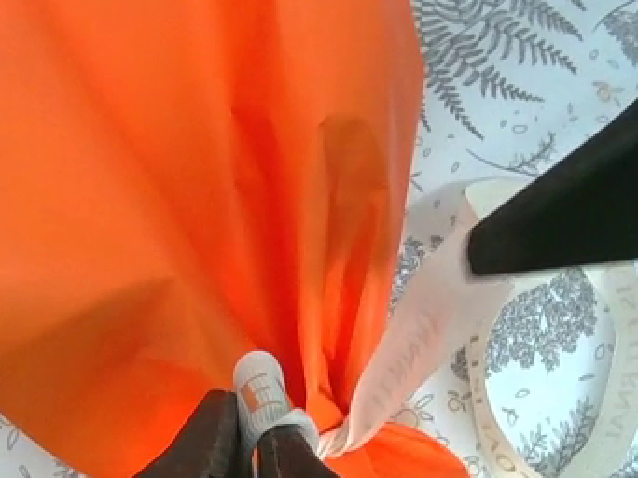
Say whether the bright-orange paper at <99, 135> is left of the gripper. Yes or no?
yes
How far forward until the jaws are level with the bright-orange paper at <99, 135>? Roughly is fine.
8 cm
